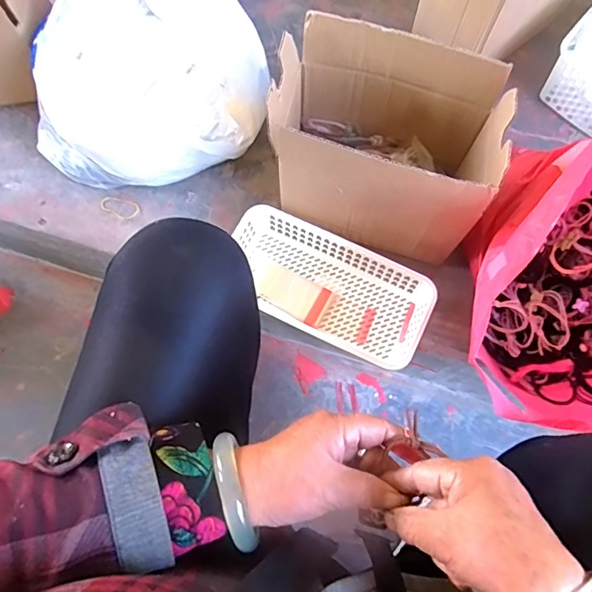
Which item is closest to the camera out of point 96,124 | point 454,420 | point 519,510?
point 519,510

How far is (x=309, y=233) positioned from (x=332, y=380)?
27.4cm

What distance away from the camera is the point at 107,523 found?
0.905 ft

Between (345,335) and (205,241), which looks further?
(345,335)

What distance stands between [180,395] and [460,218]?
345 millimetres

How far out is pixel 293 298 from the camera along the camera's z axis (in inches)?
25.52

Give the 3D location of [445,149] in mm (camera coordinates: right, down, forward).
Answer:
(191, -188, 622)

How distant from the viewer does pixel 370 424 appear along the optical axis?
1.078 ft

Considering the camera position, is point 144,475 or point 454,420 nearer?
point 144,475

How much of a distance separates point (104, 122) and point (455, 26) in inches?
19.91

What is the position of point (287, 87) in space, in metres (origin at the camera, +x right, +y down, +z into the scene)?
(-0.009, -0.226, 0.530)

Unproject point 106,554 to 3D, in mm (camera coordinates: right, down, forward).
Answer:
(-106, 145, 272)

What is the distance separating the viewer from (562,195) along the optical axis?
0.421m

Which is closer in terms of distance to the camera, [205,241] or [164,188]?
[205,241]

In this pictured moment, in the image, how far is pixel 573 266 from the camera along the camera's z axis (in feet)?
1.830

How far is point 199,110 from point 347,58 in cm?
18.4

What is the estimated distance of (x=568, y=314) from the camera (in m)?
0.551

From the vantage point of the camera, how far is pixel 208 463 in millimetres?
308

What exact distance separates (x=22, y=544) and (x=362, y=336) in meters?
0.444

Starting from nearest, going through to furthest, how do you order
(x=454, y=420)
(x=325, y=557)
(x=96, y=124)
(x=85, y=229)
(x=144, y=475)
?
(x=144, y=475)
(x=325, y=557)
(x=96, y=124)
(x=85, y=229)
(x=454, y=420)

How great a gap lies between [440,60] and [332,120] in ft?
0.542

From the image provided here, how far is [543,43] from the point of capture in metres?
0.762

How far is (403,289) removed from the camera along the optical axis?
63.8 cm
